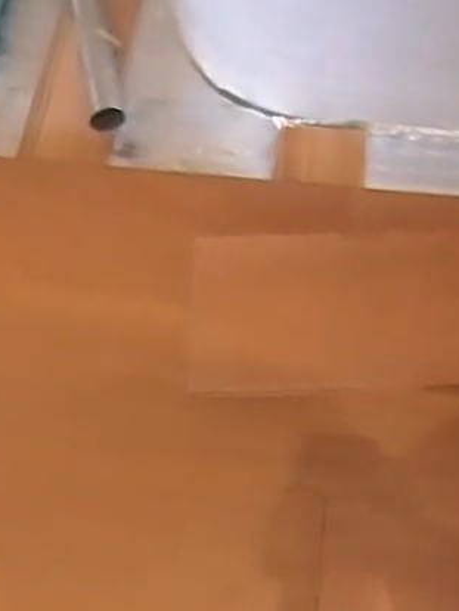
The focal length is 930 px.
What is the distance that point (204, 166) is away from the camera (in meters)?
0.904

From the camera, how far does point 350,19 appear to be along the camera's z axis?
0.773m

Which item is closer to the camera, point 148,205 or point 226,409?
point 226,409

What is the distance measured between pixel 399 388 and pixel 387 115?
28.6cm

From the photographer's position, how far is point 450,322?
762 mm

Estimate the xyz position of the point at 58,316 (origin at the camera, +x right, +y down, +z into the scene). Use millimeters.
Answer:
(-139, 6, 794)

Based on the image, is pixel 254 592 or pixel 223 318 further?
pixel 223 318

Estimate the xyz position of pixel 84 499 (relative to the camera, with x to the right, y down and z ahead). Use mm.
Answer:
(-102, 136, 719)

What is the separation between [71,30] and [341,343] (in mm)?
422

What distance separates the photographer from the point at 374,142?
2.975 feet

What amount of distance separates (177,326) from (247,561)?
18.1cm

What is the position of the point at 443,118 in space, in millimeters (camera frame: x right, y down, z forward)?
(207, -179, 875)

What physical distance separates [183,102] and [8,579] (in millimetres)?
467

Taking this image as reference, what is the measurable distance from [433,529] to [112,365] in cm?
26.7

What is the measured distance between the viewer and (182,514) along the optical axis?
0.714m

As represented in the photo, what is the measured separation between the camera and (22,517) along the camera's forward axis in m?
0.719

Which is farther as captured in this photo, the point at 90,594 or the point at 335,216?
the point at 335,216

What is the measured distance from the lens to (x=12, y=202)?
85.5 cm

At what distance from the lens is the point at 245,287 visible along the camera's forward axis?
77.6 centimetres

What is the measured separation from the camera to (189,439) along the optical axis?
0.732 metres

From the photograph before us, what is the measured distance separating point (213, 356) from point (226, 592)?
0.167m
